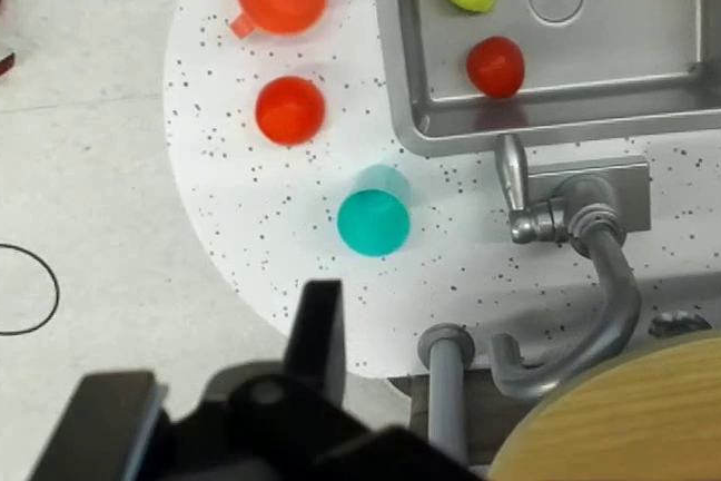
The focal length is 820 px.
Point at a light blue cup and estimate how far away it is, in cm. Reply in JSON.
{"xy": [373, 215], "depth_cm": 51.7}
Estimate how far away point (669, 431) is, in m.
0.364
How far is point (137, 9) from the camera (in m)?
1.099
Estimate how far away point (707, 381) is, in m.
0.357
